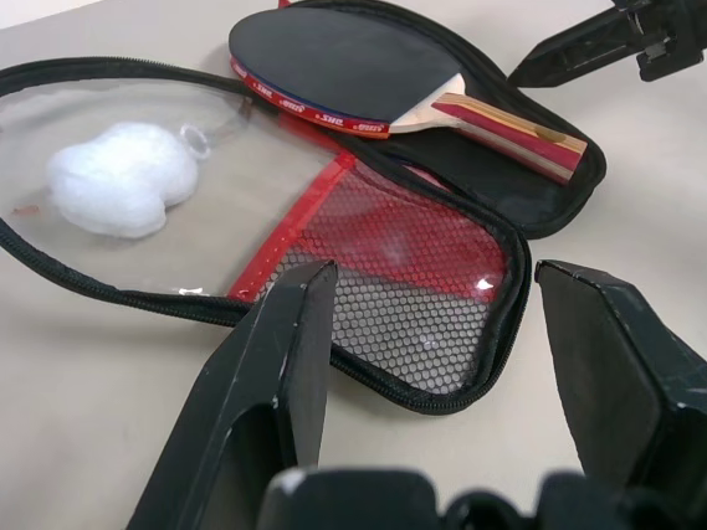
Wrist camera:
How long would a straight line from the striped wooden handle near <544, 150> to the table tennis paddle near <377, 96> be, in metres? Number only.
0.102

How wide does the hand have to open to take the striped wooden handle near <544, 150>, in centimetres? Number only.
2.2

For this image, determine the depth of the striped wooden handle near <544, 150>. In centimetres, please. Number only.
27.4

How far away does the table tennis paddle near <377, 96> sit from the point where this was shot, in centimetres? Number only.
28.8

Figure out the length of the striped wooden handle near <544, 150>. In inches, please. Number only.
3.5

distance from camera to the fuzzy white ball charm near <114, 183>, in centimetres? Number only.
19.2

